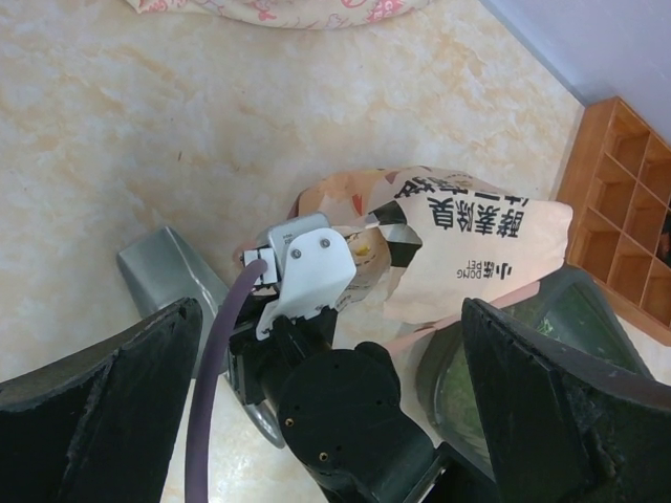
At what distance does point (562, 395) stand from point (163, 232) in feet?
1.22

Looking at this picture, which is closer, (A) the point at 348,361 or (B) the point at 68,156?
(A) the point at 348,361

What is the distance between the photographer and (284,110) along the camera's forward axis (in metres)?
0.47

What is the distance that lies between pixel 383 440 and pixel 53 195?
0.34 metres

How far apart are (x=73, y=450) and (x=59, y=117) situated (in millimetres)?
389

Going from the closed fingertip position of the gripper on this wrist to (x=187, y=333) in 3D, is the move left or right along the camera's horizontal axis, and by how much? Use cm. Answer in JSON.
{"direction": "left", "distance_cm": 4.3}

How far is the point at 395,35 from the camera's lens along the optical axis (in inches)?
20.94

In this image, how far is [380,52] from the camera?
522mm

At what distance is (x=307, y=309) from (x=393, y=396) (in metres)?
0.10

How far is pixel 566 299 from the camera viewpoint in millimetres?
579

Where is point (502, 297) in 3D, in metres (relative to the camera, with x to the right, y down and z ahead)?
(0.128, 0.035, 0.348)

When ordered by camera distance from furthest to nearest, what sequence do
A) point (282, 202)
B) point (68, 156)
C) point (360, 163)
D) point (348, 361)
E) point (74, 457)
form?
point (360, 163), point (282, 202), point (68, 156), point (348, 361), point (74, 457)

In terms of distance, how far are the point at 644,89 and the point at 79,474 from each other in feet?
2.59

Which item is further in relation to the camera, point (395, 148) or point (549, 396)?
point (395, 148)

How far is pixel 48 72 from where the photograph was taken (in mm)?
377

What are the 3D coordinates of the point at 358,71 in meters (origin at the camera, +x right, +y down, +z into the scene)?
(0.025, -0.202, 0.509)

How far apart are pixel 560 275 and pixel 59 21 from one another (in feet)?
1.76

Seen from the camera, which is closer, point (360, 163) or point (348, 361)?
point (348, 361)

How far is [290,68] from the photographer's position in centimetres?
47.3

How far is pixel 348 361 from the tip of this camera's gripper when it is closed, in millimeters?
76

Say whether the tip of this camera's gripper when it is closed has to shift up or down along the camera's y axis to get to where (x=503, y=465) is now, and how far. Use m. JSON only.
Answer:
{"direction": "down", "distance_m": 0.035}

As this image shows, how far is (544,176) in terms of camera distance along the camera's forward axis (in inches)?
25.27

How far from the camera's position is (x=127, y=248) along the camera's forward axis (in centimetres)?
39.7

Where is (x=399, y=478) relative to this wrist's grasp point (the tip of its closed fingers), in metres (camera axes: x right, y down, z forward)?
(0.029, 0.076, 0.041)

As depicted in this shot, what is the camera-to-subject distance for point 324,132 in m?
0.49

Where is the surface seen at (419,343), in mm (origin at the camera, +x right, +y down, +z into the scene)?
(101, 110, 544)

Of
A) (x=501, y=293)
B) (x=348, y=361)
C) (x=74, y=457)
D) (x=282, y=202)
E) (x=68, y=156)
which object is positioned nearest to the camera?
(x=74, y=457)
